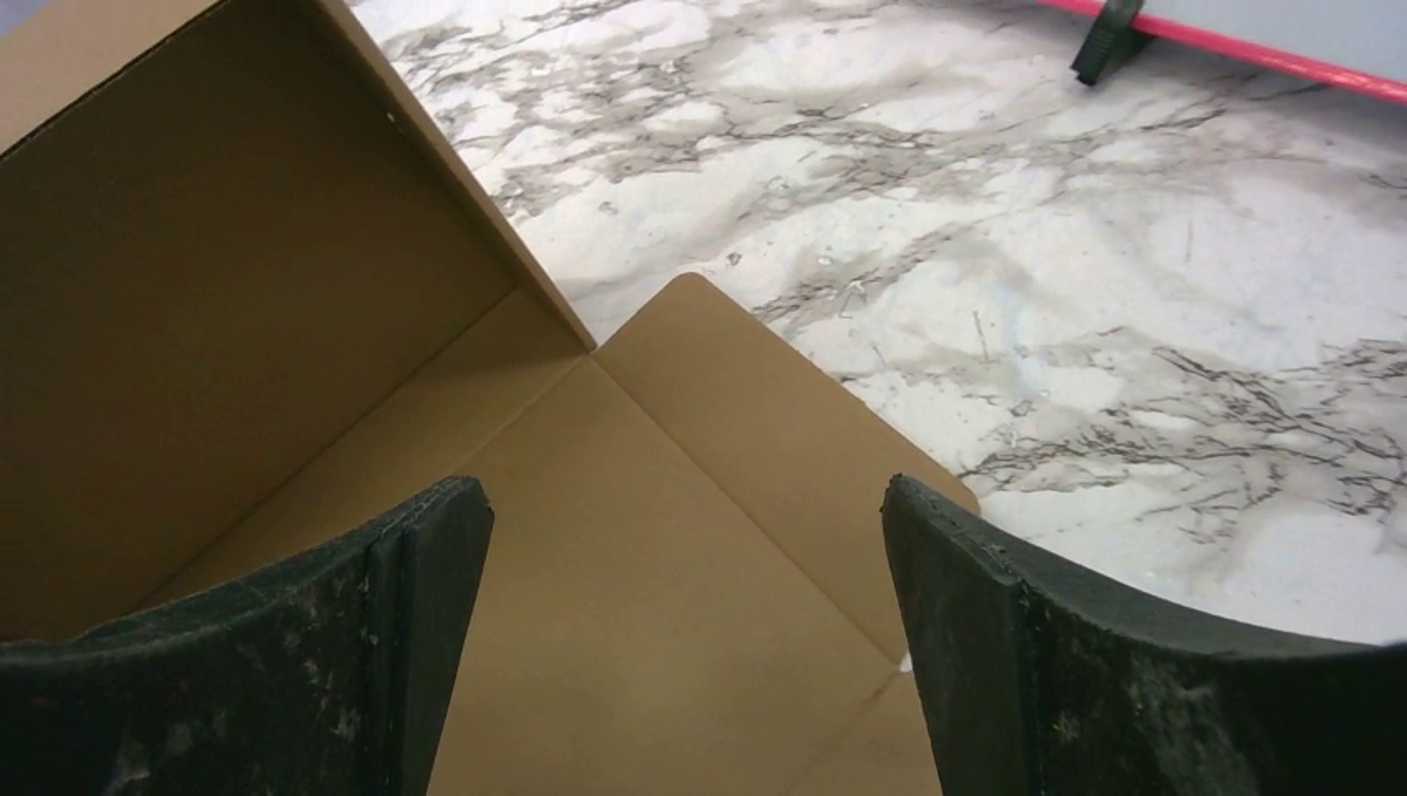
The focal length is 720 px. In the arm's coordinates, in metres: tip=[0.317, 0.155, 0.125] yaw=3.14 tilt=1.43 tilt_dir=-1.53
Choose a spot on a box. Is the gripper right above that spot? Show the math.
Box: at (301, 344)
Spot straight below the gripper: (790, 626)
Gap right in the picture ≈ -0.175 m
Gap up in the picture ≈ 0.107 m
Picture right, in the arm's axes = (cos(yaw), sin(yaw)) = (cos(3.14), sin(3.14)) = (-1.000, 0.002)
Picture up, in the arm's axes = (-sin(yaw), cos(yaw)) = (-0.002, -1.000)
Move = gap right · picture right + gap up · picture up = -0.175 · (-1.000, 0.002) + 0.107 · (-0.002, -1.000) = (0.175, -0.107) m
Target = tip + move = (0.317, 0.155) + (0.175, -0.107) = (0.492, 0.048) m
Length of the move = √(0.175² + (-0.107)²) = 0.205 m
Lined up (within 0.02 m)? 0.205 ≥ 0.02, so no
